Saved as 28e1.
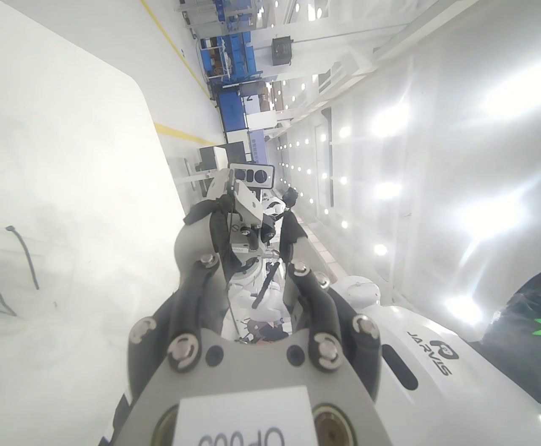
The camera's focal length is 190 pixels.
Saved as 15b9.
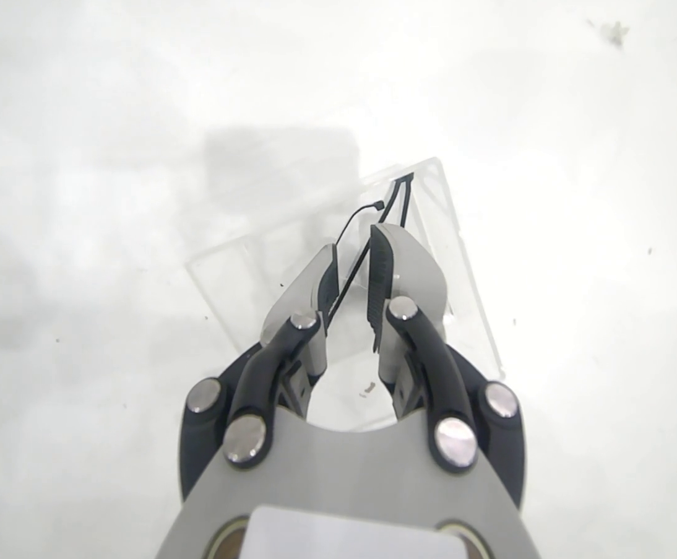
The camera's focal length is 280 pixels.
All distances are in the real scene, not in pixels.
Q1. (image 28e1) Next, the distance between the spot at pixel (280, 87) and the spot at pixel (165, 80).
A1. I'd say 4.92 metres.

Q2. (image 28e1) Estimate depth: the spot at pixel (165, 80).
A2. Around 2.46 metres.

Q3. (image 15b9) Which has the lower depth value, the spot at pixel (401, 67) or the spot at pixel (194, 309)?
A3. the spot at pixel (401, 67)

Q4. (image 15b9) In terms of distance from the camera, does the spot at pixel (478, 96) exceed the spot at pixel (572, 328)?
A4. Nope.

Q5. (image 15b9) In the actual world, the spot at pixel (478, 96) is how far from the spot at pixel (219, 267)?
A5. ~0.15 metres

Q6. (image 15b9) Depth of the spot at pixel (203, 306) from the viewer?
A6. Somewhere near 0.15 metres.

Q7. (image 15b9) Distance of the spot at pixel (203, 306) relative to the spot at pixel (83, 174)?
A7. It comes to 0.08 metres.

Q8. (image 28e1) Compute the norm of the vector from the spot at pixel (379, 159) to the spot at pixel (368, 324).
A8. It's about 5.34 metres.

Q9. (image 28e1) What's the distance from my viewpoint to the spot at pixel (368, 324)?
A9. It's about 0.07 metres away.

